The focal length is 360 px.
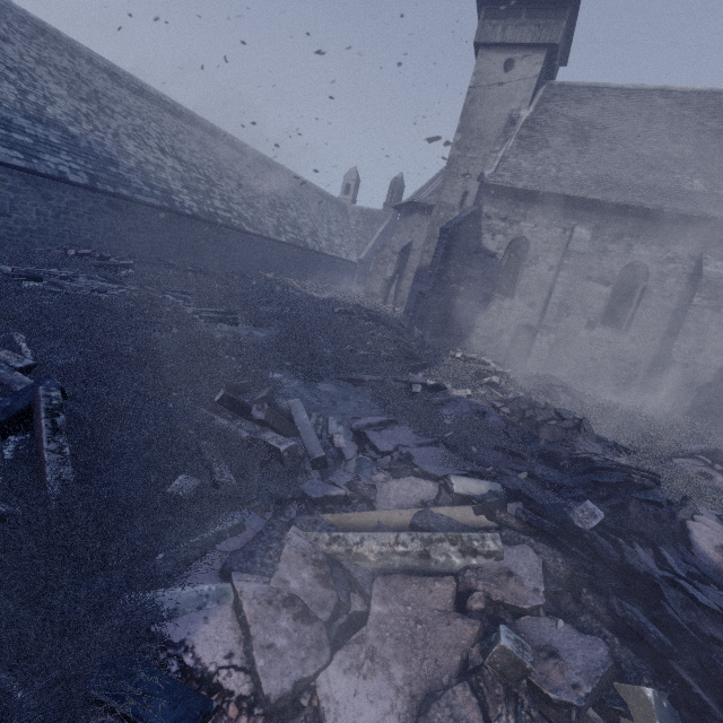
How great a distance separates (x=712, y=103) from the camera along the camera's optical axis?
15031 mm

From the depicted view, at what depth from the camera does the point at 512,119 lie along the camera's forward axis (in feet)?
54.7

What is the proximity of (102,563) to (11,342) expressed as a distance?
408cm

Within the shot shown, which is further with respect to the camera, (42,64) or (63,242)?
(42,64)

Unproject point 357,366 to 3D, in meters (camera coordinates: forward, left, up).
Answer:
(8.17, 0.09, -0.11)

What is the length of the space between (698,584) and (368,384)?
547 centimetres

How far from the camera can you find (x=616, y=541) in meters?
3.20

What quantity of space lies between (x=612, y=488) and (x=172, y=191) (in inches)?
789

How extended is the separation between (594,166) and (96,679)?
1928 centimetres

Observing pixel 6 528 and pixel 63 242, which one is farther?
pixel 63 242

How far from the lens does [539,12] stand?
16.1 metres

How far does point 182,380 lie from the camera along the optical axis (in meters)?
5.34

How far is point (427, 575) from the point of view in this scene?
2.92 metres

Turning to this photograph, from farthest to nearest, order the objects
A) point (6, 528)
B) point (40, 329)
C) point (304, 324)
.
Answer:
point (304, 324)
point (40, 329)
point (6, 528)

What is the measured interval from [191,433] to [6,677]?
2.27 meters

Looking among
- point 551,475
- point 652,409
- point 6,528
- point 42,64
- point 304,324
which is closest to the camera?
point 6,528

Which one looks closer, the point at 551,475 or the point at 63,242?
the point at 551,475

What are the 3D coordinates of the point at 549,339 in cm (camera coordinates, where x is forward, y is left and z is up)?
(1402, -730, 85)

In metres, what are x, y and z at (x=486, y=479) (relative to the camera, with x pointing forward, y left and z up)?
(4.54, -1.57, -1.48)

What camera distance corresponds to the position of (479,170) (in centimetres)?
1786

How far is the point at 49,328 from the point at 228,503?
4.57 metres

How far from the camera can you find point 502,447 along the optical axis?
542 centimetres

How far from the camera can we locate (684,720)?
1.98 metres
